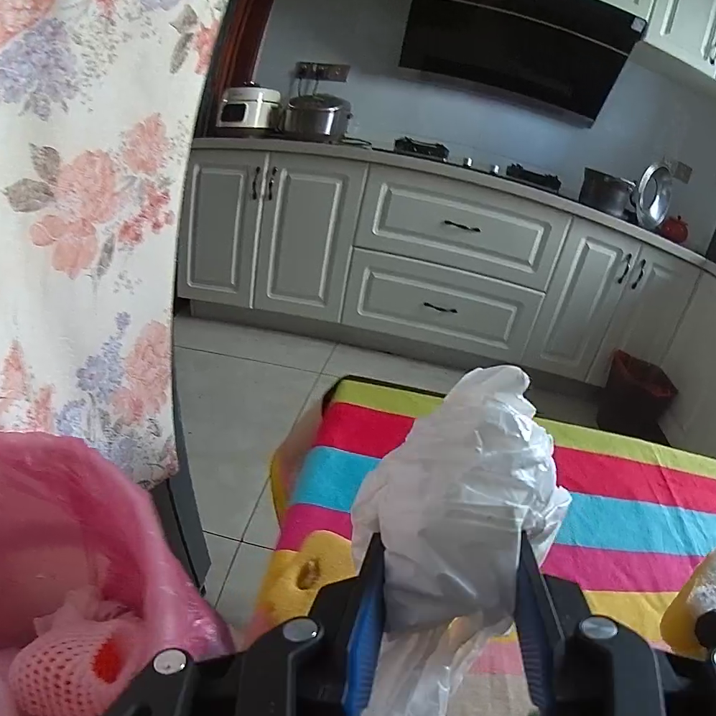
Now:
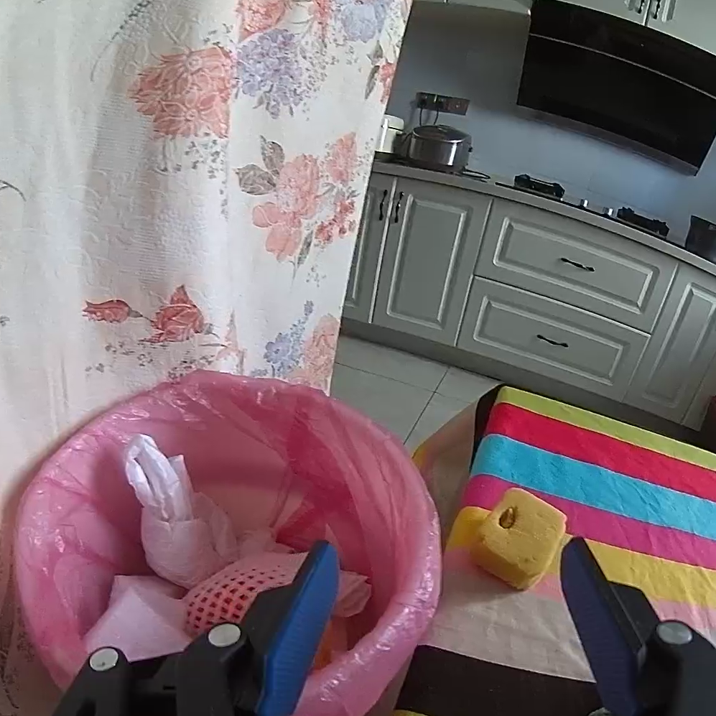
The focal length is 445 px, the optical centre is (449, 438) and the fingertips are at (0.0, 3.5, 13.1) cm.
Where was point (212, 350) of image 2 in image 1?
out of view
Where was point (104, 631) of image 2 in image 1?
out of view
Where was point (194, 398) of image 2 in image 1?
out of view
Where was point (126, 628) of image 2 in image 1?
out of view
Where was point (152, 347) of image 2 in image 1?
out of view
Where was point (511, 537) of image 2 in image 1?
[308, 601]
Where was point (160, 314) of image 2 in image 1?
out of view
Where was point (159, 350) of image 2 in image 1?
out of view
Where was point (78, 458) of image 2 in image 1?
out of view
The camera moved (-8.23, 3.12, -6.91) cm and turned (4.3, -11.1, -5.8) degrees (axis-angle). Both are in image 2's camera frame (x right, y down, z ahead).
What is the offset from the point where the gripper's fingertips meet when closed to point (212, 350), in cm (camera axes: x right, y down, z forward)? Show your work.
Same point in image 1: out of view, so can't triangulate
Depth by eye: about 29.6 cm
Right of the camera: about -17.9 cm
Down from the camera: about -6.7 cm
From the fingertips = (right, down, depth) - fingertips = (-17.9, -6.7, 29.6) - (0.0, 3.5, 13.1) = (-17.9, -10.2, 16.5) cm
Between the fingers? no
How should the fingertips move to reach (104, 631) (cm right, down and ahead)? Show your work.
Same point in image 1: out of view, so can't triangulate
Depth by eye: about 17.1 cm
Right of the camera: about -19.0 cm
Down from the camera: about 10.6 cm
From the fingertips = (right, down, depth) - fingertips = (-19.0, 10.6, 17.1) - (0.0, 3.5, 13.1) = (-19.0, 7.1, 4.0) cm
Between the fingers? no
